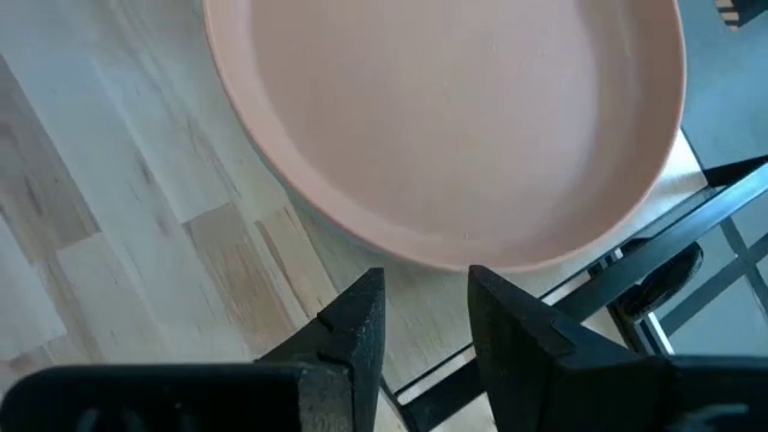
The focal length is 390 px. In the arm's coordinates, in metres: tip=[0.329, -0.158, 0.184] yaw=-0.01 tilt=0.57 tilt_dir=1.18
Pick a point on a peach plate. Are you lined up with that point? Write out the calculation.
Peach plate: at (465, 121)
Where the gripper would land: (391, 282)
Offset right in the picture ≈ 0.028 m
Offset up in the picture ≈ 0.065 m
Picture right, in the arm's axes = (cos(yaw), sin(yaw)) = (cos(-0.01), sin(-0.01)) = (1.000, -0.010)
Picture up, in the arm's axes = (-sin(yaw), cos(yaw)) = (0.010, 1.000)
Move = offset right × picture right + offset up × picture up = 0.028 × (1.000, -0.010) + 0.065 × (0.010, 1.000) = (0.029, 0.065) m
Goal = tip + move = (0.329, -0.158) + (0.029, 0.065) = (0.358, -0.093) m
Distance to move = √(0.029² + 0.065²) = 0.071 m
Lined up (within 0.02 m)? 0.071 ≥ 0.02, so no
